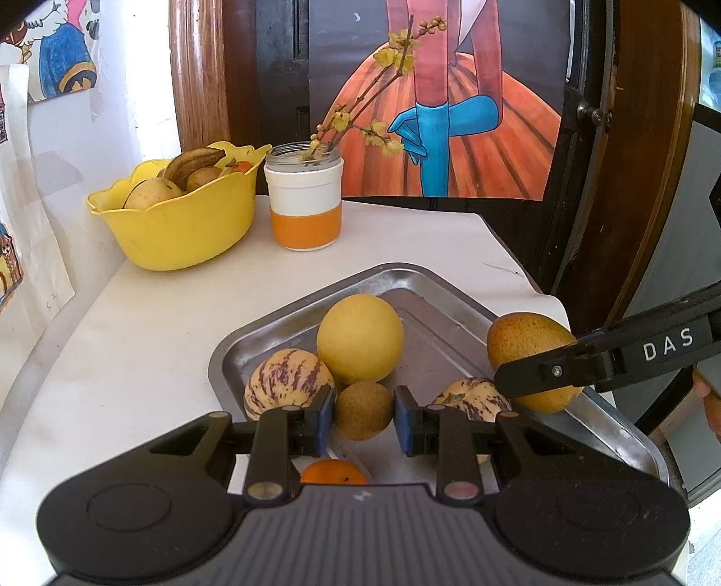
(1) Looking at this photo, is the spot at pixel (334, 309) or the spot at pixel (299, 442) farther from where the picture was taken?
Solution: the spot at pixel (334, 309)
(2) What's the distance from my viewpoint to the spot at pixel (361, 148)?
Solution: 0.617 m
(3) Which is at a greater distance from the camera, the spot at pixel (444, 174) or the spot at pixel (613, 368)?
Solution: the spot at pixel (444, 174)
